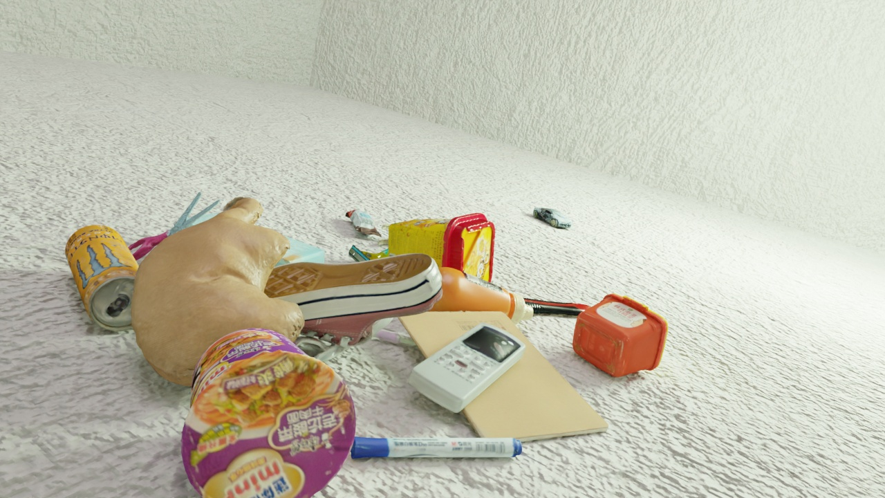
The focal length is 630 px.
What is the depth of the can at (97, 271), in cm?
63.1
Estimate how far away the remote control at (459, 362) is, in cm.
62.3
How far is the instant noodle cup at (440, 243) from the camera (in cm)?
87.7
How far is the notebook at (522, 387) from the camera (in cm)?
65.6
